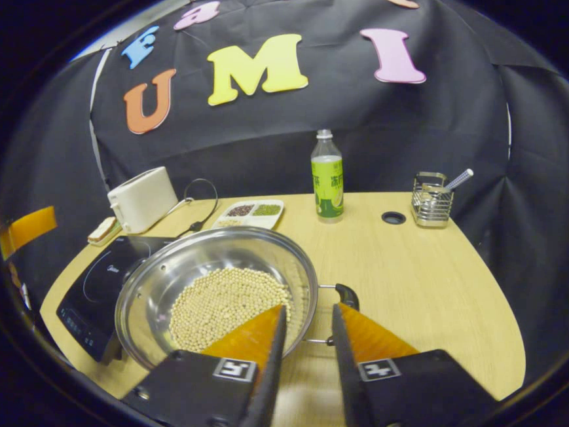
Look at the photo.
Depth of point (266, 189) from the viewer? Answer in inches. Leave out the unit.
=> 30.0
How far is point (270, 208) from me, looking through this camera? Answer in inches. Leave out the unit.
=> 21.3
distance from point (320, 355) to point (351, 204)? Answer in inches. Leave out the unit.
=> 16.5
